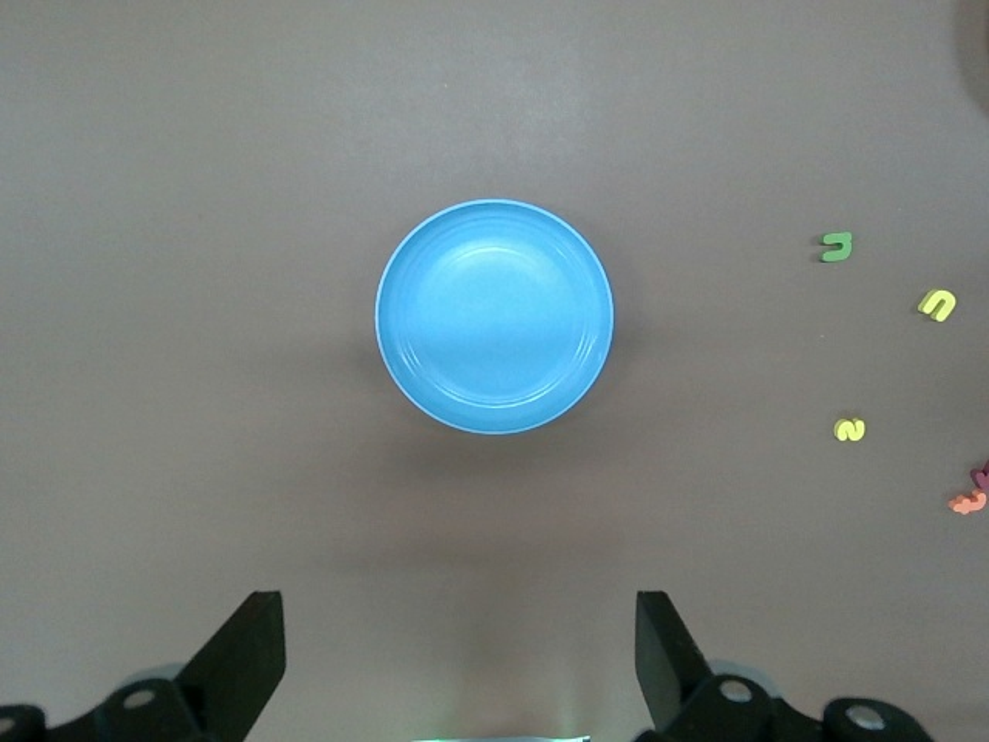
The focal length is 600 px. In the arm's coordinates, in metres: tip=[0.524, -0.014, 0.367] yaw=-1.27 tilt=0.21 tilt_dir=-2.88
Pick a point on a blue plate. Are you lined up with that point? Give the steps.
Blue plate: pixel (496, 313)
Going straight down, the gripper lands at: (489, 325)
Gap right in the picture ≈ 0.006 m
Gap up in the picture ≈ 0.011 m
Picture right, in the arm's axes = (cos(yaw), sin(yaw)) = (cos(-1.27), sin(-1.27)) = (0.296, -0.955)
Picture up, in the arm's axes = (-sin(yaw), cos(yaw)) = (0.955, 0.296)
Move = gap right * picture right + gap up * picture up = 0.006 * (0.296, -0.955) + 0.011 * (0.955, 0.296) = (0.012, -0.002) m
New position = tip + move = (0.524, -0.014) + (0.012, -0.002) = (0.536, -0.016) m
Length of the move = sqrt(0.012^2 + (-0.002)^2) = 0.012 m
Lined up (within 0.02 m)? 0.012 < 0.02, so yes
